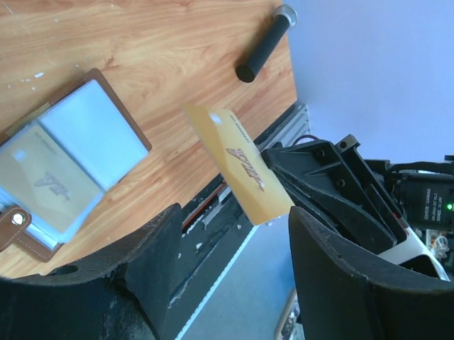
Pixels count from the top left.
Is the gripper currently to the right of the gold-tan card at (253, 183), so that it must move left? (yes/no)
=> no
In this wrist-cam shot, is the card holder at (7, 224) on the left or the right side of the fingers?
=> left
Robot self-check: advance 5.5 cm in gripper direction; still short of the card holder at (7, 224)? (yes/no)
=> no
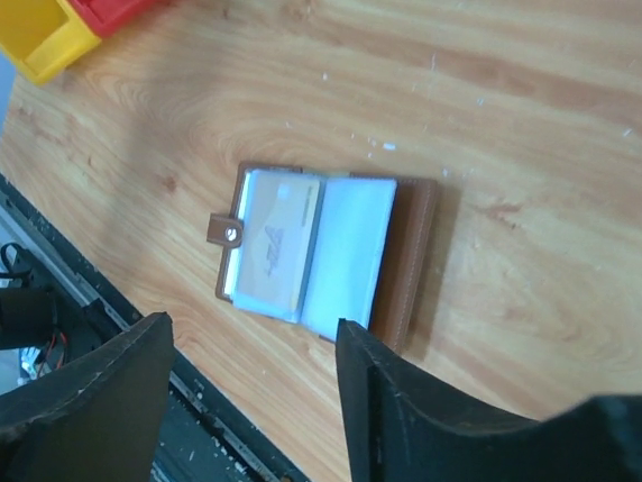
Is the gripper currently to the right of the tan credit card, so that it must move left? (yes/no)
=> no
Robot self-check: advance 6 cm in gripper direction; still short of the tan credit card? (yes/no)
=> yes
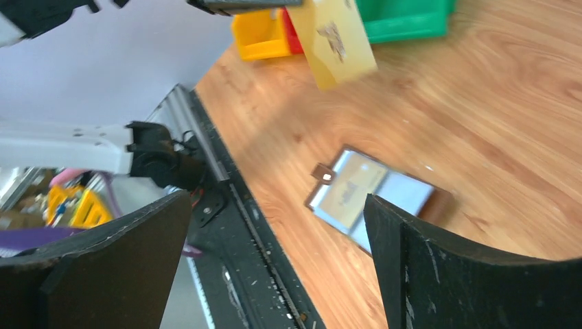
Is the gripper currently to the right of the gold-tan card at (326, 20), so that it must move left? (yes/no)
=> no
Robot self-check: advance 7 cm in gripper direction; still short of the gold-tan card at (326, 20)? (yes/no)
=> yes
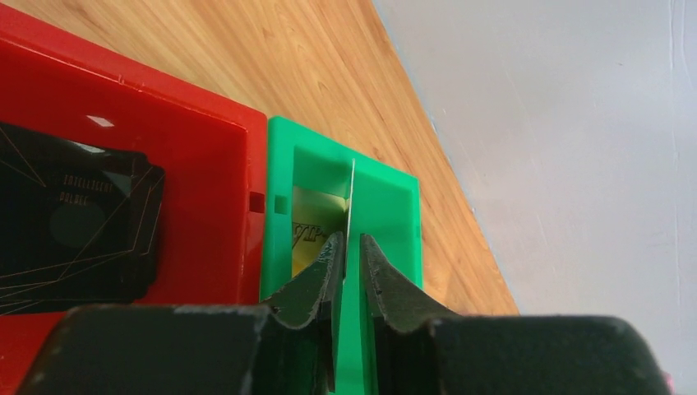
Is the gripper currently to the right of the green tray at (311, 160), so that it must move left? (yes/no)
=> yes
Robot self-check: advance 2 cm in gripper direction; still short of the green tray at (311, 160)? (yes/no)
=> yes
